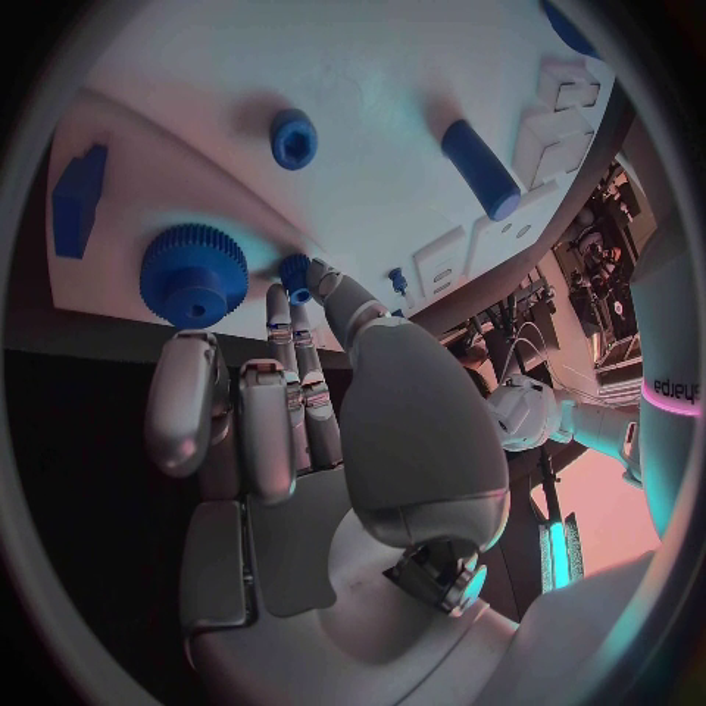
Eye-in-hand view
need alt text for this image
Fisheye view of a metallic robot hand gripping a small blue part over a white work surface.
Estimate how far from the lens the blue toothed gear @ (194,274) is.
Roughly 7.6 centimetres.
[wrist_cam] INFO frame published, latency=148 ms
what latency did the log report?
148 ms
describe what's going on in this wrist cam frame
A grey robotic hand is reaching toward a white surface and has its fingertips around a small blue toothed part. Other blue parts sit nearby, including a larger gear, a cylinder and a ring-like piece. Robot arm hardware and other equipment are visible off to the right.
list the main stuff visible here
robotic hand, blue gears, blue cylinder, white surface, robot arm
